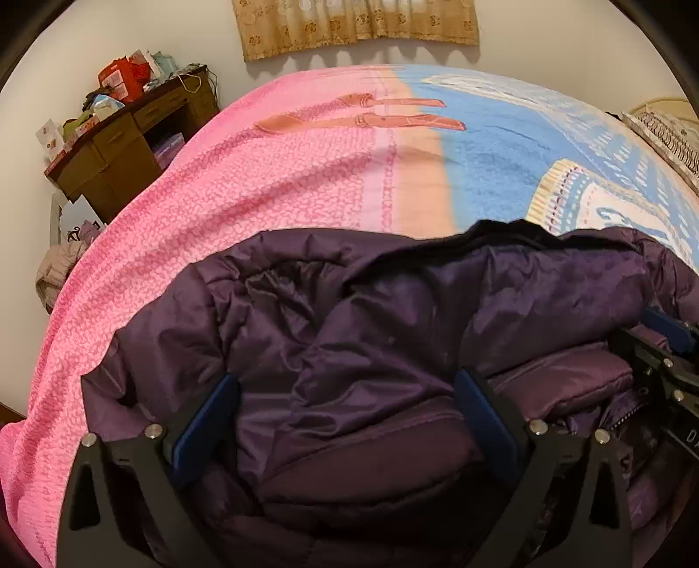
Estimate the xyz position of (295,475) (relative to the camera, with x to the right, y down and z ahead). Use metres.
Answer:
(-0.015, 0.059, 0.074)

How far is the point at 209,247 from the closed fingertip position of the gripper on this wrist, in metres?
0.122

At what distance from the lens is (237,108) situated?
0.422 meters

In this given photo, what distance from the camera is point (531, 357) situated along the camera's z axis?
9.2 cm

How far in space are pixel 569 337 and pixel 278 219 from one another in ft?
0.613

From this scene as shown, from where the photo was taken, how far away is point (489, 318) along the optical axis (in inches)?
3.76

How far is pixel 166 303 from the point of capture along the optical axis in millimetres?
104

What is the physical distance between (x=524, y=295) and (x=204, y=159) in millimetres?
330

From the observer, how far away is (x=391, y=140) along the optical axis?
0.765 ft

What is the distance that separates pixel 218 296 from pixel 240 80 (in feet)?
6.522

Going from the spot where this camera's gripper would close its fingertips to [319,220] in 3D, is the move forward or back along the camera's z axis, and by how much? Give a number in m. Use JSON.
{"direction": "forward", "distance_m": 0.045}

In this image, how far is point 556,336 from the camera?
0.291ft

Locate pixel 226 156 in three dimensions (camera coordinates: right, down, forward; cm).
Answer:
(-13.0, -16.0, 25.6)

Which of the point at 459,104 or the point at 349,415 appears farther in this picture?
the point at 459,104

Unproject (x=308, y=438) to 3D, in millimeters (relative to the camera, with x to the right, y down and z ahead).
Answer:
(-11, 48, 83)

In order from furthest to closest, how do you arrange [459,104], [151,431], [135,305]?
[459,104], [135,305], [151,431]

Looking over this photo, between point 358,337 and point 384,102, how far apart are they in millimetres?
402

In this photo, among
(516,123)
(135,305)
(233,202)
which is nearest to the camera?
(135,305)

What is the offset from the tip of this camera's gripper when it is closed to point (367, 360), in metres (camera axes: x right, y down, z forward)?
(0.009, -0.014, -0.042)

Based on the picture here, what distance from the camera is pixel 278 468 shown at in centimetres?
7.8

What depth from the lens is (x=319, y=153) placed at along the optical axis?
227 mm

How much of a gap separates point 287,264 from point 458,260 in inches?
2.81

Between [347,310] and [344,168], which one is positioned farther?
[344,168]

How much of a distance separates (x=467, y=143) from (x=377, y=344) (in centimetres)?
25.3

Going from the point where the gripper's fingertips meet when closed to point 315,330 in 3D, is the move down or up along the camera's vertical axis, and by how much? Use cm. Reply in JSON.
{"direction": "up", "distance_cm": 2.2}

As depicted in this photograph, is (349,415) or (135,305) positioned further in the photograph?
(135,305)

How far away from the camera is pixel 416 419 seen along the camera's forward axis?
8.6 centimetres
